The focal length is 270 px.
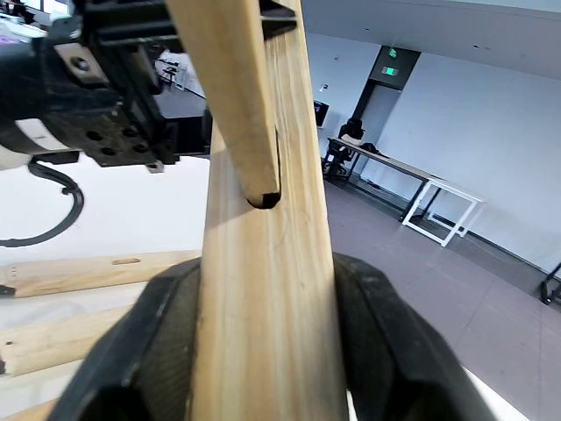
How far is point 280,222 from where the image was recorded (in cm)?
9.2

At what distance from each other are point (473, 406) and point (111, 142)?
0.19m

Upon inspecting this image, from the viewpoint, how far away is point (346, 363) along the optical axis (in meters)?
0.07

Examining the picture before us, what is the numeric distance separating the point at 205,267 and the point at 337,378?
0.05m

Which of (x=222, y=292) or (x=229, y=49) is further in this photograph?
(x=222, y=292)

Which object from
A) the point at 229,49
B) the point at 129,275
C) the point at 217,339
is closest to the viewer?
the point at 229,49

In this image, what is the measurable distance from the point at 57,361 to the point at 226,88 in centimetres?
28.1

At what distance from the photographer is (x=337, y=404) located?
6.9cm

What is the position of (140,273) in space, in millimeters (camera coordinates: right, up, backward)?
(-168, -53, -326)

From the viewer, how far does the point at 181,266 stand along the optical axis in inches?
3.27

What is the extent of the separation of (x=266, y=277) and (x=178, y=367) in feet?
0.11

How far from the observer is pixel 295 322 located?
77 millimetres

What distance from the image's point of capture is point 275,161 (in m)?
0.08

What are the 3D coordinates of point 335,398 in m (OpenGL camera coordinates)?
(0.015, -0.044, -0.070)

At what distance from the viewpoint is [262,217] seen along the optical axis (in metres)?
0.09

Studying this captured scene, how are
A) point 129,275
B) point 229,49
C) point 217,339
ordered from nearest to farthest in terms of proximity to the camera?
point 229,49, point 217,339, point 129,275

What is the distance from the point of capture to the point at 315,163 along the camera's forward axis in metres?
0.10

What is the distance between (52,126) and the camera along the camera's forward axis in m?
0.14

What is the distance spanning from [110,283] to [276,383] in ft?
0.99

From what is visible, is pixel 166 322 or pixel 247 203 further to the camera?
pixel 247 203

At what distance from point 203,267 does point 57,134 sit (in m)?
0.13

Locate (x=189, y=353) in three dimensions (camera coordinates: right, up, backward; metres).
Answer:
(-0.024, -0.034, -0.073)
